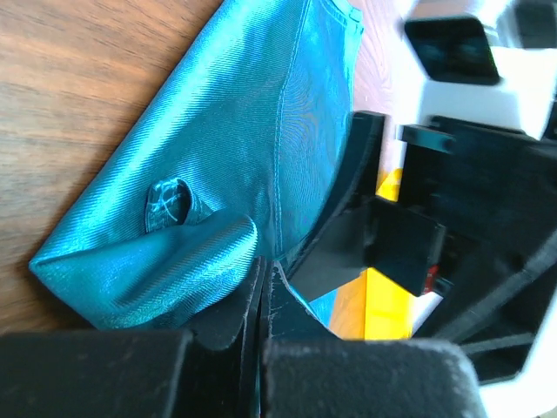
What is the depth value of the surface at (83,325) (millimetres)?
Maybe 87 millimetres.
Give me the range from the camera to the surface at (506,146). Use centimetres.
13.8 centimetres or so.
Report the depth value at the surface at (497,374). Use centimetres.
The depth is 14.6 centimetres.
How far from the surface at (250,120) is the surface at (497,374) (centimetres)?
About 15.5 centimetres apart.
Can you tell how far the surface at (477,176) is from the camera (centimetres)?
It's 15.1 centimetres away.
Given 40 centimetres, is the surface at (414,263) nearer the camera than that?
Yes.
